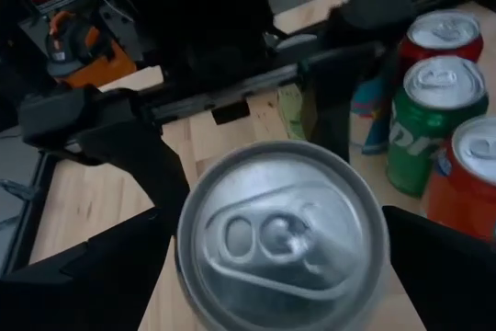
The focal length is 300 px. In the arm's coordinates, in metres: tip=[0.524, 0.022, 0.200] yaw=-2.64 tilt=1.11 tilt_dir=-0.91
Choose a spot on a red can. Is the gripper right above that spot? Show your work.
Red can: at (444, 31)
Where the gripper would land: (280, 219)
Gap right in the picture ≈ 0.140 m
Gap up in the picture ≈ 0.193 m
Picture right, in the arm's axes = (cos(yaw), sin(yaw)) = (cos(-2.64), sin(-2.64)) = (-0.877, -0.481)
Picture up, in the arm's axes = (-sin(yaw), cos(yaw)) = (0.481, -0.877)
Move = gap right × picture right + gap up × picture up = 0.140 × (-0.877, -0.481) + 0.193 × (0.481, -0.877) = (-0.030, -0.237) m
Goal = tip + move = (0.524, 0.022) + (-0.030, -0.237) = (0.494, -0.215) m
Distance to move = √((-0.030)² + (-0.237)²) = 0.239 m
Lined up (within 0.02 m)? 0.239 ≥ 0.02, so no
